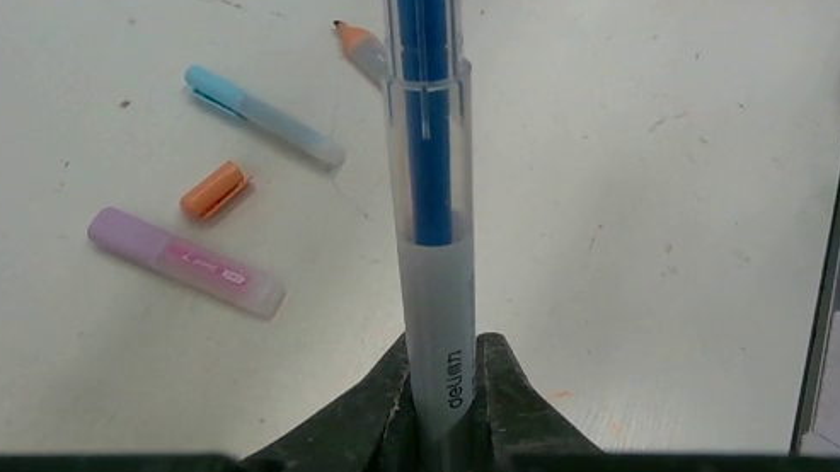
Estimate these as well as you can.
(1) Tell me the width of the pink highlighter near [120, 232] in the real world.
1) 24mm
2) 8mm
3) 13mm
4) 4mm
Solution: 1
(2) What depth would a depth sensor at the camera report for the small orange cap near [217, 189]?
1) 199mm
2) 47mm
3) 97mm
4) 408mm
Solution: 4
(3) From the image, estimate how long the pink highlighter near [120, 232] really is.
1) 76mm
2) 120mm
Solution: 2
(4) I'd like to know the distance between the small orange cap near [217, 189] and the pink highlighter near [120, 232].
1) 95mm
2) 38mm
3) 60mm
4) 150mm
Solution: 3
